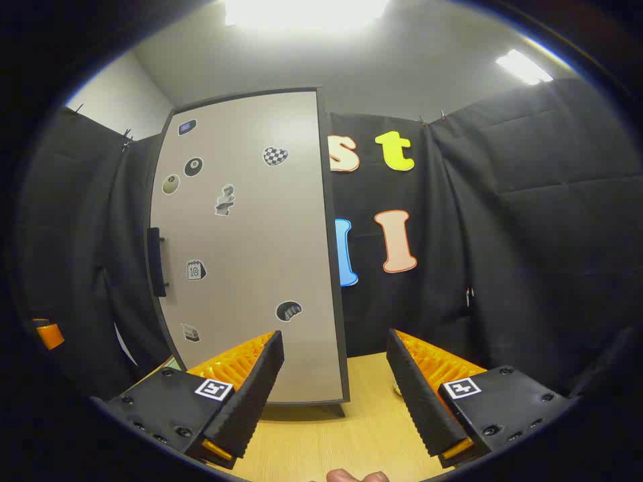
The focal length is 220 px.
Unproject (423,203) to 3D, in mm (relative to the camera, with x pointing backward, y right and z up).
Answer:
(-930, 488, 206)

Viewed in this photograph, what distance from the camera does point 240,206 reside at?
0.355 meters

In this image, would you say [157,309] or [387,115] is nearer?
[157,309]

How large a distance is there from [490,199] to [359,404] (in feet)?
3.392

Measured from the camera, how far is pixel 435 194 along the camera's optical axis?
89.7 cm

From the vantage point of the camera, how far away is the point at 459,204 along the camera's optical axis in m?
0.861

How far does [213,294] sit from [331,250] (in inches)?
9.34

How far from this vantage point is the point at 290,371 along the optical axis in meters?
0.359

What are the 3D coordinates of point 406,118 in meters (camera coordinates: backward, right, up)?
(-0.973, 0.478, 0.813)

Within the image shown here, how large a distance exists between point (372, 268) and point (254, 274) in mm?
646

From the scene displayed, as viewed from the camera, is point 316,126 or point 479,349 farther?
point 479,349

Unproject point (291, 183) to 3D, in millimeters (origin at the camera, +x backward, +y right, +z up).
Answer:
(-364, -55, 116)

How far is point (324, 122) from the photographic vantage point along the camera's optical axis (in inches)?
14.54

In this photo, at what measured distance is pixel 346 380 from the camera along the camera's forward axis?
0.364 metres

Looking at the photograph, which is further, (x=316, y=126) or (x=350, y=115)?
(x=350, y=115)

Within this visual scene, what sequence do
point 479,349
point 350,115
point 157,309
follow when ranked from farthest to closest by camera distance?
point 350,115, point 479,349, point 157,309

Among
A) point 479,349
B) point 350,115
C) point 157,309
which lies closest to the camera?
point 157,309

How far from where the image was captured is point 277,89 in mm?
366

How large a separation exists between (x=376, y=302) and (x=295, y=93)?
92.0 centimetres

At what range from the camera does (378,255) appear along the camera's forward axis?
90.6cm

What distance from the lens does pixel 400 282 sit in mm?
903

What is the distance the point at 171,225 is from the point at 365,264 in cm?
75.4

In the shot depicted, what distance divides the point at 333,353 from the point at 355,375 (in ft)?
1.427
